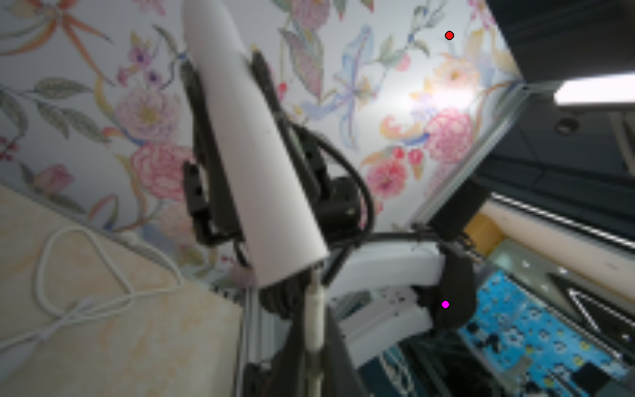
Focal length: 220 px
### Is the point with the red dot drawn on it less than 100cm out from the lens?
yes

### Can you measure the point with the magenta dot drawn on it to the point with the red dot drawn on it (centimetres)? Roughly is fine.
My estimate is 60cm.

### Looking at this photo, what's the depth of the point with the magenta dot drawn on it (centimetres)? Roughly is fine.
Its depth is about 30cm.

